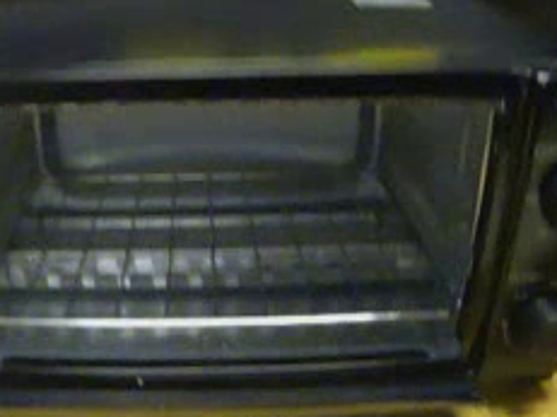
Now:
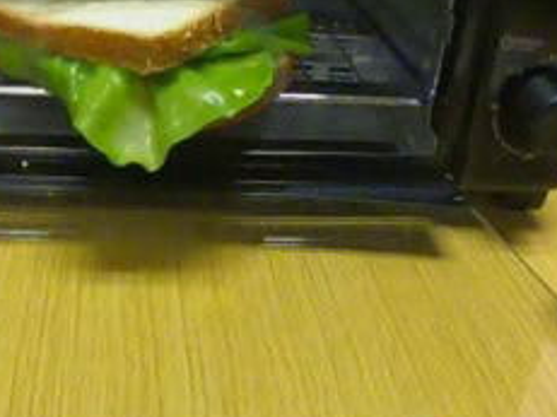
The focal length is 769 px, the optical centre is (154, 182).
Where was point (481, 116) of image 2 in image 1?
[493, 330]
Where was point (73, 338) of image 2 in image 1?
out of view
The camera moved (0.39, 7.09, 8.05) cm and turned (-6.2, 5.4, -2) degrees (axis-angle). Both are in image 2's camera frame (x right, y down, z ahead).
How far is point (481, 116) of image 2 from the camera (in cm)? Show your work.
Match in image 1: (493, 330)
Lens distortion: too large to triangulate
Depth ≈ 25.2 cm
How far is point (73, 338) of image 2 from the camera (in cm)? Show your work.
Match in image 1: out of view, so can't triangulate
Depth ≈ 22.5 cm
